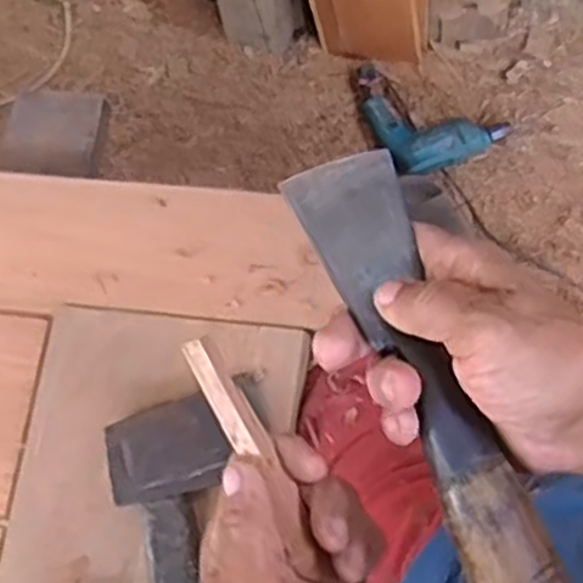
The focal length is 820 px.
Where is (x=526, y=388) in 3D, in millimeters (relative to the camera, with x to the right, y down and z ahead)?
(93, 38, 323)

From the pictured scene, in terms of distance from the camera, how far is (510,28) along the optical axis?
147.1cm

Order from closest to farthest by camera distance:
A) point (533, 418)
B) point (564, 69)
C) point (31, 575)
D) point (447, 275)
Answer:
point (533, 418), point (447, 275), point (31, 575), point (564, 69)

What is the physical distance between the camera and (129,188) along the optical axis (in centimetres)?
70.4

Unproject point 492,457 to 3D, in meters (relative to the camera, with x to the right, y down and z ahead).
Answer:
(0.084, 0.069, 0.347)

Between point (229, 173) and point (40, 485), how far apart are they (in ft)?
2.837

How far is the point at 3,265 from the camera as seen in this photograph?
27.82 inches

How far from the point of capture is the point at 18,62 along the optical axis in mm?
1575

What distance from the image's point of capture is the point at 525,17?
1.468m

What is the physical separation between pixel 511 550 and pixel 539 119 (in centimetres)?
122.3

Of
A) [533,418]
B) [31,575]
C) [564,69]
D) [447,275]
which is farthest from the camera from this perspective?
[564,69]

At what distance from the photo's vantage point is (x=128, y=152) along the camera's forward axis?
4.841 ft

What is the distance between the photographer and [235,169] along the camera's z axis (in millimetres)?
1456

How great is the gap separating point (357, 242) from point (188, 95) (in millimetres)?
1192

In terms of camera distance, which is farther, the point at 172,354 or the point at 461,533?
the point at 172,354

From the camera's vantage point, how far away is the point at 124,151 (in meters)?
1.477

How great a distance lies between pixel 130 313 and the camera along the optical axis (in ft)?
2.209

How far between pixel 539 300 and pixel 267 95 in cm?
122.8

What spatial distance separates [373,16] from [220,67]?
306mm

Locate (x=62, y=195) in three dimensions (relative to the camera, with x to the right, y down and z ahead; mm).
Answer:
(-188, -82, 708)

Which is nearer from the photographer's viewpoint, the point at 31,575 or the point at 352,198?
the point at 352,198

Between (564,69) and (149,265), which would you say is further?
(564,69)

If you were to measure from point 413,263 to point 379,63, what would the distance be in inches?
45.49
